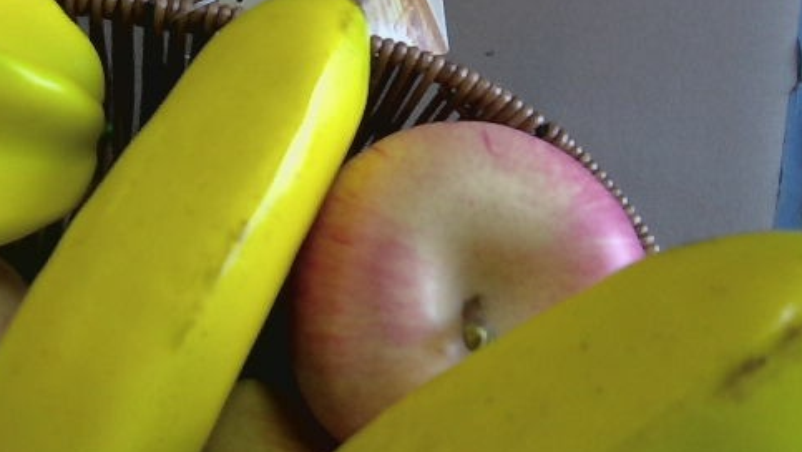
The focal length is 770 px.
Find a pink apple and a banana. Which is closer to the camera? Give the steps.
Pink apple: pixel (457, 226), depth ≈ 15.0 cm
Banana: pixel (125, 346), depth ≈ 11.9 cm
Comparison: 11.9 < 15.0
Answer: banana
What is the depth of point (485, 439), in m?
0.10
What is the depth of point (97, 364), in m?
0.12
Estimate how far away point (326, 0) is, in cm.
16.0
